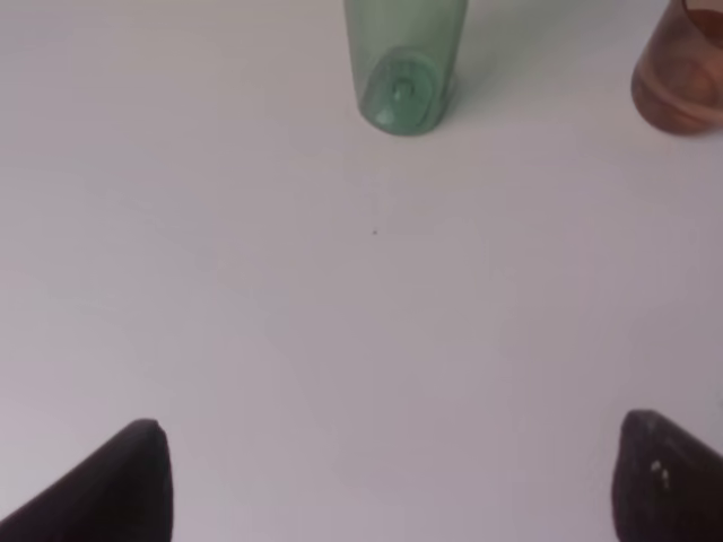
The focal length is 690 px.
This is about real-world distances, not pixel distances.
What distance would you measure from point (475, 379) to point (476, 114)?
166 mm

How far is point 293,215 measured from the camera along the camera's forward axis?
1.356ft

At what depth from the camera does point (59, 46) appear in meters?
0.451

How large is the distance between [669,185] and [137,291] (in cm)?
32.1

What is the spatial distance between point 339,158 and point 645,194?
0.185 m

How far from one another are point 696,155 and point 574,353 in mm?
148

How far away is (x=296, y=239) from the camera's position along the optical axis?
408mm

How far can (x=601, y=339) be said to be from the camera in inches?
15.24

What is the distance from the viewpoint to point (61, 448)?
37.4 centimetres

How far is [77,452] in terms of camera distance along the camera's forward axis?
1.223 feet

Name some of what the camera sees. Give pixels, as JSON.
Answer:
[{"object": "cup", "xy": [682, 78]}]

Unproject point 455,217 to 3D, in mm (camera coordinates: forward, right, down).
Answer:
(411, 57, -30)

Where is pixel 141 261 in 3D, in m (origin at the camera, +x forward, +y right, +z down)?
(0.406, -0.128, -0.003)

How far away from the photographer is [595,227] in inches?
16.05

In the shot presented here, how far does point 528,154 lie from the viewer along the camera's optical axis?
1.388 feet
